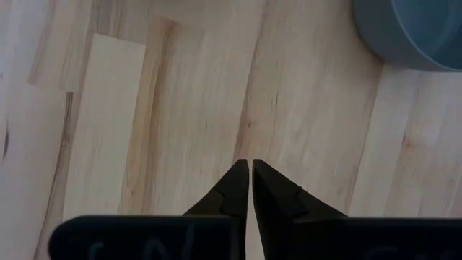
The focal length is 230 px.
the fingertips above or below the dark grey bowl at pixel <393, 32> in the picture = below
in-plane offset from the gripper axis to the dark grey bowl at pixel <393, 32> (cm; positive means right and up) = (11.8, 6.8)
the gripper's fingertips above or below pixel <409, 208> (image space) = above
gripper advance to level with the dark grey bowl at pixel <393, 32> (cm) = 10.5
